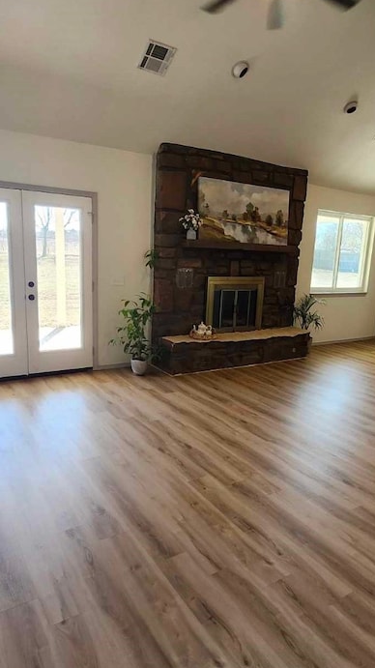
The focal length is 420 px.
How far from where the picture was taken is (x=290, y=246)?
6233 millimetres

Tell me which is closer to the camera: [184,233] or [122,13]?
[122,13]

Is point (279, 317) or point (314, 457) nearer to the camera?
point (314, 457)

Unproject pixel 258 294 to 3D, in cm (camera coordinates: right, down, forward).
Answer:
(105, -57, 607)

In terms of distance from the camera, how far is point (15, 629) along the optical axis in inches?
67.5

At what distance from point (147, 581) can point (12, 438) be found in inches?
73.9

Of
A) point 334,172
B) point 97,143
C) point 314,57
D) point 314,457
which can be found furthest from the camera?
point 334,172

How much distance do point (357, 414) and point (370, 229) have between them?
466cm

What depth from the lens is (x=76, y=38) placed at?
138 inches

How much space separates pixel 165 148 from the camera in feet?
16.4

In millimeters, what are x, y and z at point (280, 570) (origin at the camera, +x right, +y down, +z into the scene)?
(461, 1160, 2026)

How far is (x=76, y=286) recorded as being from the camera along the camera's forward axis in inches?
196

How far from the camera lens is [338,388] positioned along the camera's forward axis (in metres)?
4.88

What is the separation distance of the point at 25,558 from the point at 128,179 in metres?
4.17

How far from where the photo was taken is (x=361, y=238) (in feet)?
24.7

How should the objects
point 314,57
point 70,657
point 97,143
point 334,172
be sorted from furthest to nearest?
point 334,172, point 97,143, point 314,57, point 70,657

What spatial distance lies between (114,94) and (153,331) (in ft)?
8.57

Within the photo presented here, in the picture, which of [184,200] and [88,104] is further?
[184,200]

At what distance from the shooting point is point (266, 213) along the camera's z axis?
5.90 meters

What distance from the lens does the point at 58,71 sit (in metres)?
3.82

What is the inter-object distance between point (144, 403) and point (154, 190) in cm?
265

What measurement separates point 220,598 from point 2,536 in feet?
3.94

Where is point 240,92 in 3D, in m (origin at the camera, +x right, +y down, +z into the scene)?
(0.56, -2.52, 4.41)
